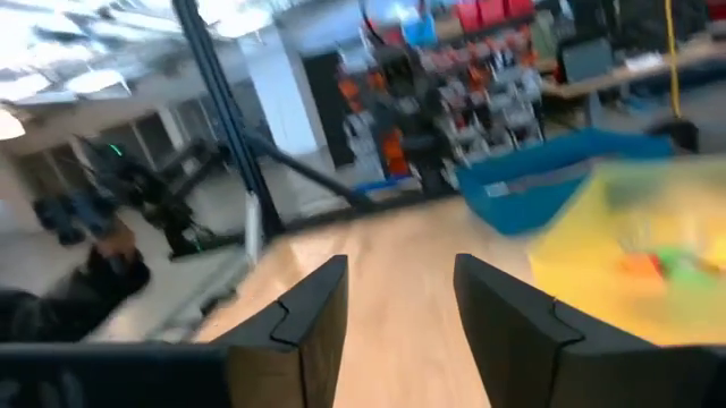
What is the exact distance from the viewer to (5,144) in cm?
427.1

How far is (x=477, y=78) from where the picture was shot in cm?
211.8

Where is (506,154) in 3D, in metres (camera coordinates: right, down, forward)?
(0.253, -0.092, 0.654)

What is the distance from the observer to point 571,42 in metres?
1.927

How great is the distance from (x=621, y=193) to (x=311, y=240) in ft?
1.701

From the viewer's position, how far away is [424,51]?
2131 millimetres

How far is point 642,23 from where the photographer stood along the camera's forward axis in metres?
2.245

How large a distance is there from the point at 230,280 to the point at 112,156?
34.7cm

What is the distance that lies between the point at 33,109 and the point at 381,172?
4267 mm

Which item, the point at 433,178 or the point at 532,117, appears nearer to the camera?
the point at 433,178

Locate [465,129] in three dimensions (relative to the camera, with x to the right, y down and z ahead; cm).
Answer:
(61.0, -46.3, 221.6)

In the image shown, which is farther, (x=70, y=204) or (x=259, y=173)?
(x=259, y=173)

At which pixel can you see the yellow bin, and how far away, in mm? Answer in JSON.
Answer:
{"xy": [648, 227], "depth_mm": 425}

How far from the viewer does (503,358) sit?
76 mm

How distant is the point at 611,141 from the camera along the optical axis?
23.14 inches

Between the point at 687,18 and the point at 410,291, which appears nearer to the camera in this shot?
the point at 410,291

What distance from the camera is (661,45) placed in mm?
2117

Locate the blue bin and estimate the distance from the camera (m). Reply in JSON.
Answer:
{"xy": [547, 190], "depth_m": 0.484}

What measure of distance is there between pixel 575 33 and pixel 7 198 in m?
6.054
